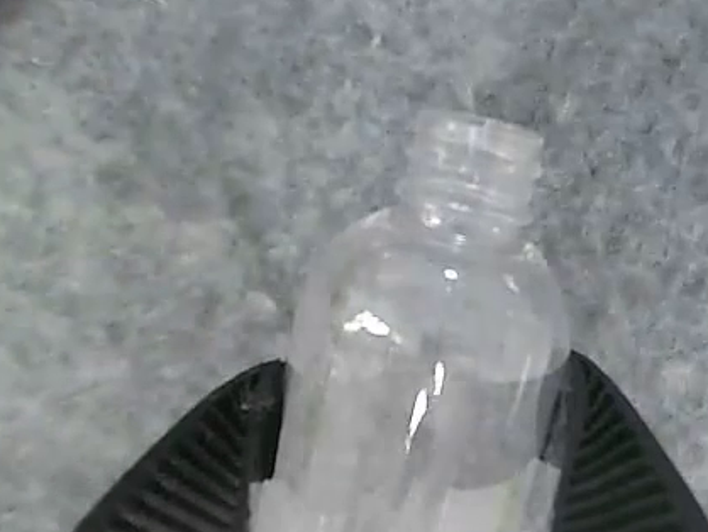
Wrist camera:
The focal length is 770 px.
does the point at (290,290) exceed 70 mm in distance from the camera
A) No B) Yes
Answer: B
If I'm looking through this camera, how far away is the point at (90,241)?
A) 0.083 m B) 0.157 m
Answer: B
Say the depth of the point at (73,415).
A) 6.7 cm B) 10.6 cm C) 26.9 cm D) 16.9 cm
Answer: D
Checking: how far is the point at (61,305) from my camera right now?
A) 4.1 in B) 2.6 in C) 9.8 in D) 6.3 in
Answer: D
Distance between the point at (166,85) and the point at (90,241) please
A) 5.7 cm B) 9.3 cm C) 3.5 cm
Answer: C
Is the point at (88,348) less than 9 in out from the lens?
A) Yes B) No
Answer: A
